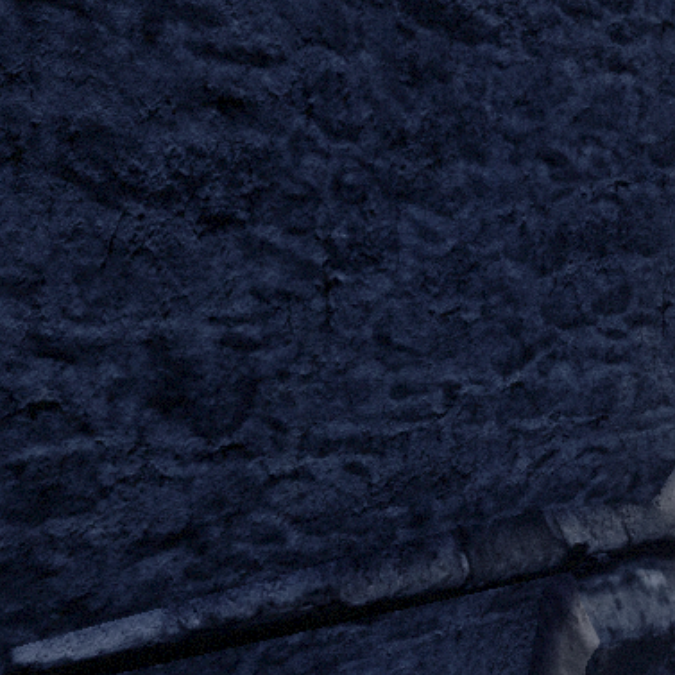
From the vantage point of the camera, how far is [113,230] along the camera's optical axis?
1684 millimetres

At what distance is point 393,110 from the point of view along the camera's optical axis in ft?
6.57

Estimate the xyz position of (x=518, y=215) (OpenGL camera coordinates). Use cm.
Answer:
(77, 53, -239)

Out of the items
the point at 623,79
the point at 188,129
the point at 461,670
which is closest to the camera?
the point at 188,129

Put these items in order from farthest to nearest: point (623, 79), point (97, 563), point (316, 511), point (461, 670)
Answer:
point (461, 670) → point (623, 79) → point (316, 511) → point (97, 563)

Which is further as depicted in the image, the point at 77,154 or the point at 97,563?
the point at 97,563

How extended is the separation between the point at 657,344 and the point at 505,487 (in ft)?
3.58

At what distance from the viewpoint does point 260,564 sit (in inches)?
88.0

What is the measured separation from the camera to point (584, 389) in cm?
282

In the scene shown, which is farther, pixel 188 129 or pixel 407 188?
pixel 407 188

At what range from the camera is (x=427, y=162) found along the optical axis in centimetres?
212

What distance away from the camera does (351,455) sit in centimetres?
229

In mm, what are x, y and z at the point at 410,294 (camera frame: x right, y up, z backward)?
(288, 180, -2233)

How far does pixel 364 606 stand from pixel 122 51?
2.18m

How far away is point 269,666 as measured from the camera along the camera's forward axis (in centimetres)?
237

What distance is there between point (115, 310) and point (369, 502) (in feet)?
4.17

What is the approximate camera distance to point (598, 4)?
231 cm

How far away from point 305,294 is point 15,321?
2.93ft

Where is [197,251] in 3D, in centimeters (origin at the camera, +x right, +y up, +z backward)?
(-45, 28, -181)

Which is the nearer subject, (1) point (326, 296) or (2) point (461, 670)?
(1) point (326, 296)

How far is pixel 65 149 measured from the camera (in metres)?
1.57

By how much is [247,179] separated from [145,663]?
1668 millimetres

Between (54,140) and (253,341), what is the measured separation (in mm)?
861
